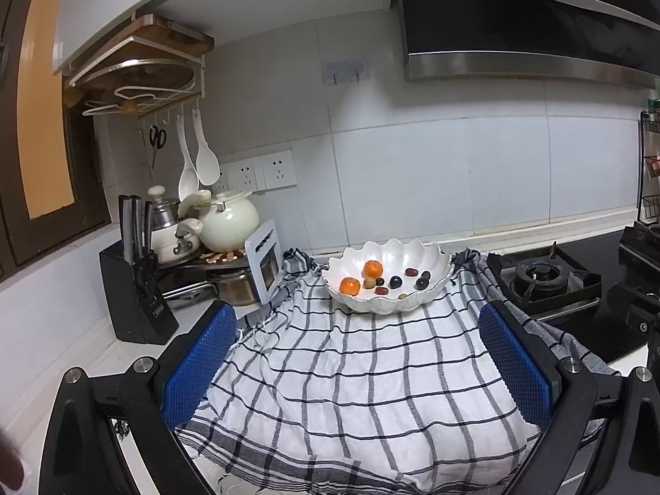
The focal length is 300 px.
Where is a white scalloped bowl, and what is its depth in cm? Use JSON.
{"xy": [433, 264], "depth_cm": 66.9}
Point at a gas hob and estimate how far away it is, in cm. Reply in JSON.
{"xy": [544, 281], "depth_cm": 46.9}
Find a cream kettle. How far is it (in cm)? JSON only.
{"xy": [228, 221], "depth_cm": 62.2}
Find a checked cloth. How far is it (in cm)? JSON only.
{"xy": [361, 382], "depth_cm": 39.2}
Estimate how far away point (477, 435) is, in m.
0.263
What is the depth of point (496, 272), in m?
0.580
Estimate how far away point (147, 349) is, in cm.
48.3
